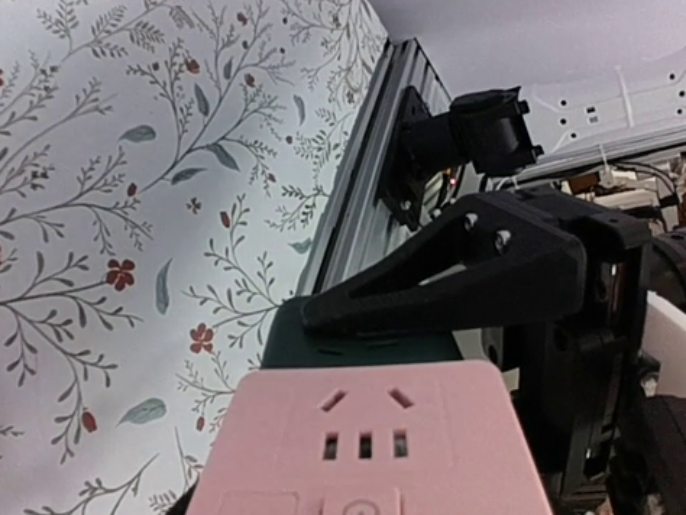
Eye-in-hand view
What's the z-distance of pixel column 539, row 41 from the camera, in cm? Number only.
61.7
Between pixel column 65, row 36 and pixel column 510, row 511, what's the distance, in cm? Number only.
29.4
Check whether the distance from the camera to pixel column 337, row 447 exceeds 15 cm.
no
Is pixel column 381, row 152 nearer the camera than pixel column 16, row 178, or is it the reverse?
pixel column 16, row 178
